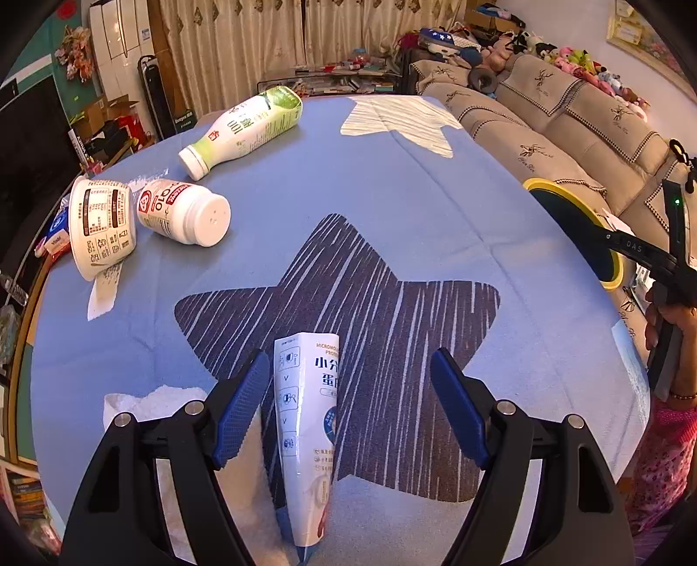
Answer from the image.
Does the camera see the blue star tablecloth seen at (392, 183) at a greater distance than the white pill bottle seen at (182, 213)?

yes

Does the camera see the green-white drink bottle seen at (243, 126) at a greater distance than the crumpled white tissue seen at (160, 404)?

yes

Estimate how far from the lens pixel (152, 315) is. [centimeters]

Estimated at 15.6 cm.

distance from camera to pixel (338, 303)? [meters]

0.167 m.

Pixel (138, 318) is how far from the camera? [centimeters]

Roughly 15.4 cm from the viewpoint.

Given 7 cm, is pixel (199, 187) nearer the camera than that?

no

